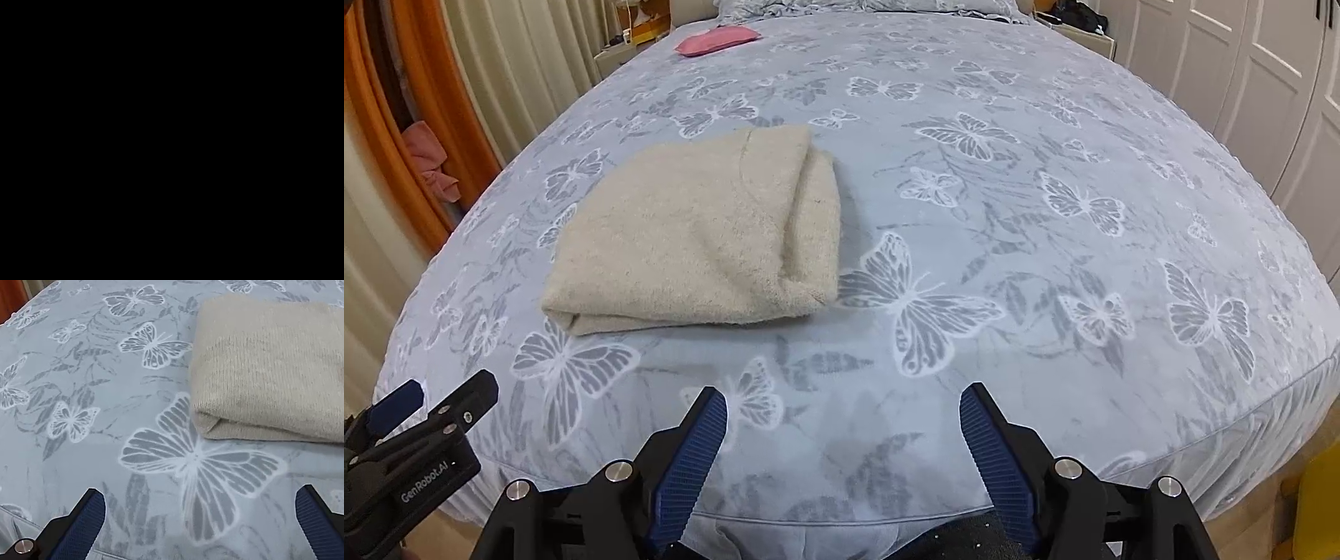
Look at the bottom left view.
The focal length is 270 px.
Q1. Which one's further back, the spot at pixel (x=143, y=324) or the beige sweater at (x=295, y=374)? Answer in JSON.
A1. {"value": "spot at pixel (x=143, y=324)"}

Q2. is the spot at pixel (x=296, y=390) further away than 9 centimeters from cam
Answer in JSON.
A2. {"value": true}

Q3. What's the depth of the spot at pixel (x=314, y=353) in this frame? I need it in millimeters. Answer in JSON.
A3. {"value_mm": 242}

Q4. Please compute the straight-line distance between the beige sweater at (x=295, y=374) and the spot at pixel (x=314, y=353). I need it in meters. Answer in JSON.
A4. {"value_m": 0.040}

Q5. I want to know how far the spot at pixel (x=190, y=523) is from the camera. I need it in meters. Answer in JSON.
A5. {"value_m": 0.214}

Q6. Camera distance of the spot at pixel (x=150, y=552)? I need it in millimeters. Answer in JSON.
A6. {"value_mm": 207}

